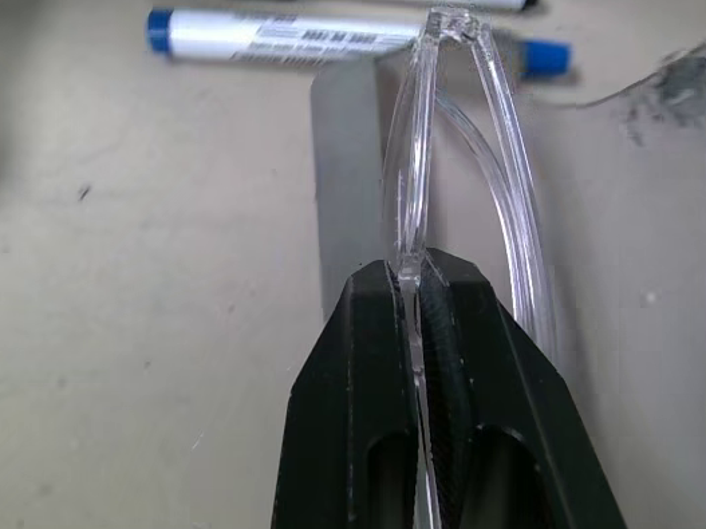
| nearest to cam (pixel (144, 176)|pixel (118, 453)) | pixel (118, 453) |
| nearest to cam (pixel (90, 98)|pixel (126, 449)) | pixel (126, 449) |
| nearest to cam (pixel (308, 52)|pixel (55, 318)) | pixel (55, 318) |
